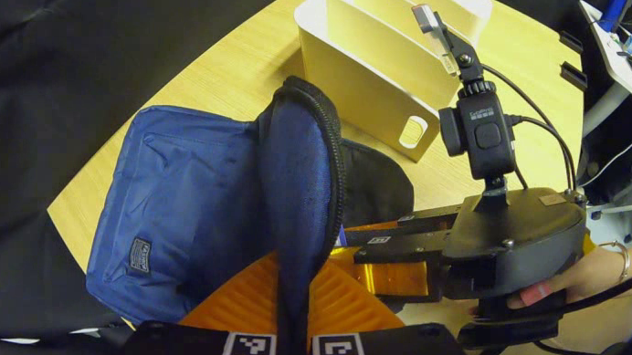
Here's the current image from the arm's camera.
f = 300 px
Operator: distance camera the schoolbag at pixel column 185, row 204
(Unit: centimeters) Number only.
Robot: 32.0
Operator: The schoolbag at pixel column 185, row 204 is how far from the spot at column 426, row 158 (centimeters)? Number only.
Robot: 34.0
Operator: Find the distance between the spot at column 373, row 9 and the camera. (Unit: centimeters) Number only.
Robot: 39.7
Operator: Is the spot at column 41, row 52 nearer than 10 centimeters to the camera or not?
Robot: No.
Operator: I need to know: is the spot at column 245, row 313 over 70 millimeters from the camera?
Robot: Yes.
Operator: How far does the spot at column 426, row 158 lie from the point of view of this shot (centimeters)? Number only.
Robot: 41.6
